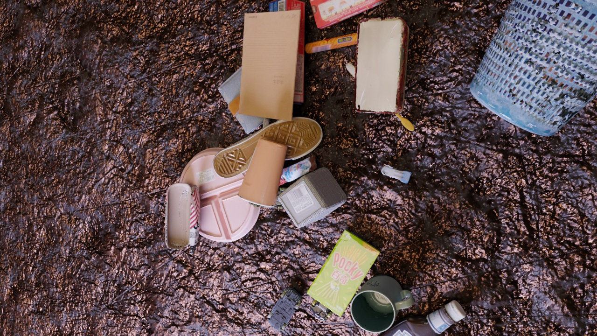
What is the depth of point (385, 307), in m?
0.788
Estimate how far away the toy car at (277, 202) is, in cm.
94.7
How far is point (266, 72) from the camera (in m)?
0.864
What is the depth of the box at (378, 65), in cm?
78.3
